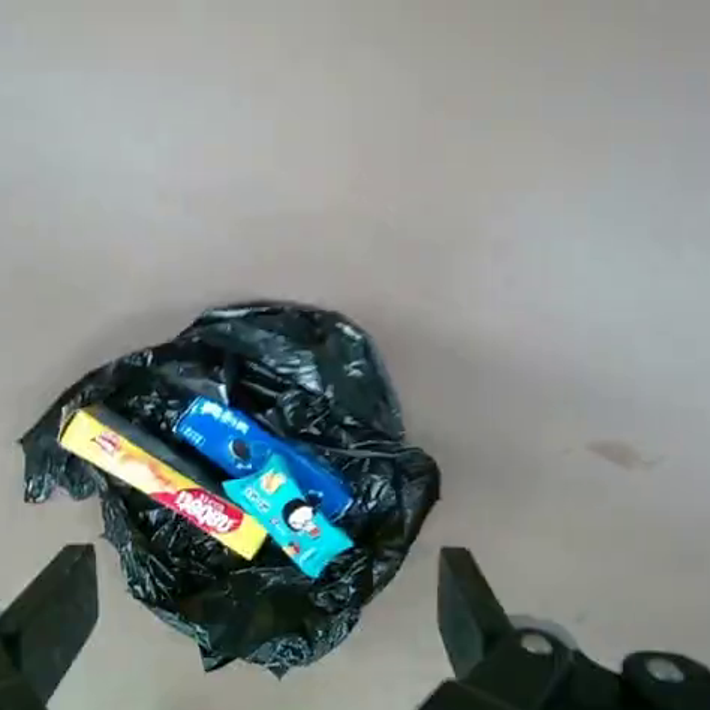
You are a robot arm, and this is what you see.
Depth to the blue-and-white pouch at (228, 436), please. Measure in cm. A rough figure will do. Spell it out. fifty-four centimetres
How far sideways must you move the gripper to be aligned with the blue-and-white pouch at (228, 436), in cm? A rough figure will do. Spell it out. seven centimetres left
